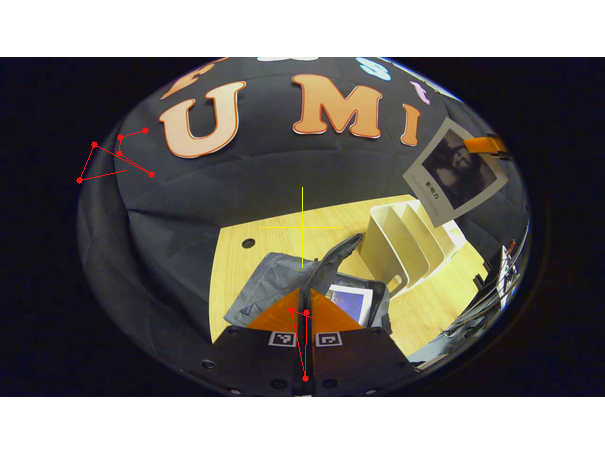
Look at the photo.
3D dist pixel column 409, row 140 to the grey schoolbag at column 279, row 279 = 95.3 centimetres.
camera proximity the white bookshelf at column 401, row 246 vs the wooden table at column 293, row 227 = The white bookshelf.
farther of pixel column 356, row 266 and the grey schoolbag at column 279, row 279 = Pixel column 356, row 266.
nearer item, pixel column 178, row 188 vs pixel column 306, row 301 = Pixel column 306, row 301.
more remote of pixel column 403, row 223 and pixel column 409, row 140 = Pixel column 409, row 140.
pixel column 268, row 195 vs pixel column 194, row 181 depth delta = 15.9 centimetres.
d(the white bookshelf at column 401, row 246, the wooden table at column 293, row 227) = 41.4 centimetres.
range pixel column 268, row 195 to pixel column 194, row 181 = 29.4 centimetres.
